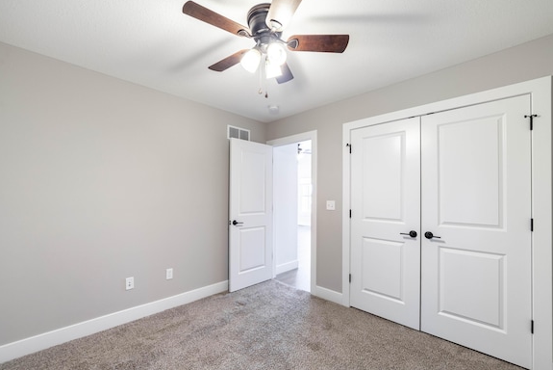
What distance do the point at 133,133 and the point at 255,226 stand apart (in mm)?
1934

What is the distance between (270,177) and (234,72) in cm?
173

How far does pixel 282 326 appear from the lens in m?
2.45

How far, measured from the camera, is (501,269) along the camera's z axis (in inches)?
79.8

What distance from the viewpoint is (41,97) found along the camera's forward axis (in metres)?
2.09

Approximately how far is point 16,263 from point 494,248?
3882mm

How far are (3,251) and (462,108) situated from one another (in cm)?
399

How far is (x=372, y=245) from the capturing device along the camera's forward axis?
9.07ft

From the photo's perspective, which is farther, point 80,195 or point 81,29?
point 80,195

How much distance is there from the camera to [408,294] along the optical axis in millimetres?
2491

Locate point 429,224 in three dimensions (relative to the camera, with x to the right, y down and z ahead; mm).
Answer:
(1459, 377, 2394)

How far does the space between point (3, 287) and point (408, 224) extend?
11.6ft

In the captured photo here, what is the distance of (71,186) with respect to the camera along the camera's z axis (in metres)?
2.20

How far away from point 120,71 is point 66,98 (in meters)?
0.53

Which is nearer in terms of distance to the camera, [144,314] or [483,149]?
[483,149]

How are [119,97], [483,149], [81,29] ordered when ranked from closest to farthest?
[81,29]
[483,149]
[119,97]

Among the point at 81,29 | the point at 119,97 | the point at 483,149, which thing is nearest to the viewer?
the point at 81,29

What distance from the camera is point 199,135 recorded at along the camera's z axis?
318cm

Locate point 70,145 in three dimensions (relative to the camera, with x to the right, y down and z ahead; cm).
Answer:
(-187, -35, 221)

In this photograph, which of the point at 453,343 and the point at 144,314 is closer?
the point at 453,343

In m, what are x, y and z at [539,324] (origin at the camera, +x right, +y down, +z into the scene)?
(1.94, 1.03, 1.85)

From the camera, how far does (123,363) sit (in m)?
1.86

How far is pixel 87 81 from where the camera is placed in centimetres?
233
